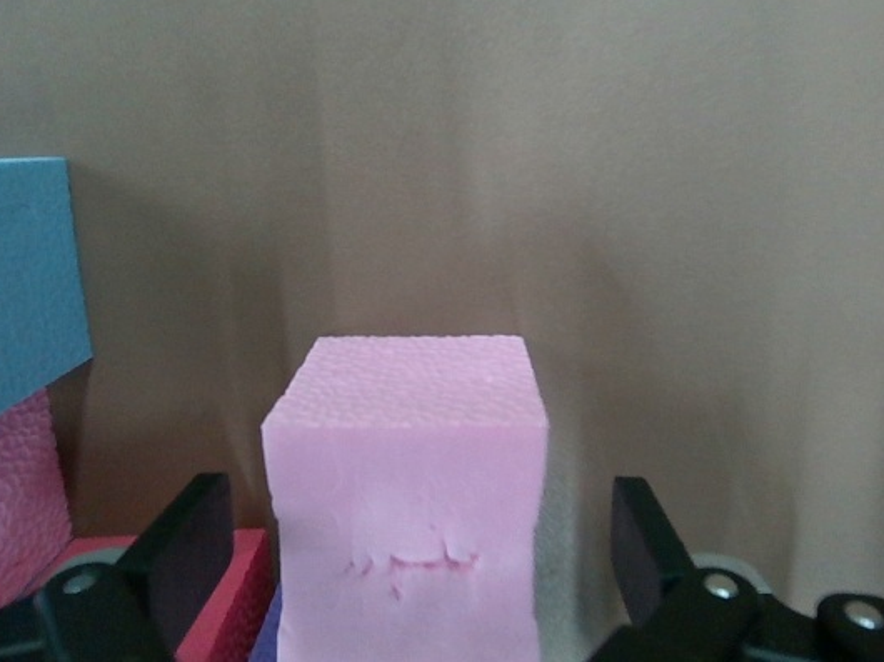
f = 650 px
Question: How far away from the fingertips is the pink block at x=407, y=441?
[a] 20 millimetres
[b] 45 millimetres
[c] 30 millimetres
[d] 13 millimetres
Answer: b

